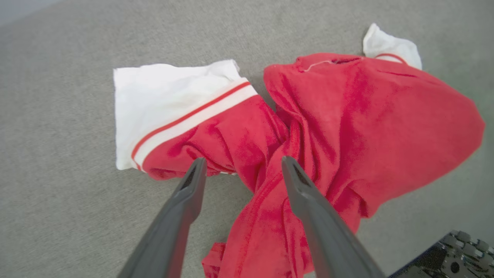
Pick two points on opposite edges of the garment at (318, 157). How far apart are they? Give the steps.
Physical span ≈ 14.4 cm
Endpoints: (264, 75), (359, 219)
Apparent span = √((359 - 264)² + (219 - 75)²) = 173 px
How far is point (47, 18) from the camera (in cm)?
22.3
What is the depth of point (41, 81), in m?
0.20
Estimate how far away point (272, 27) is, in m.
0.22
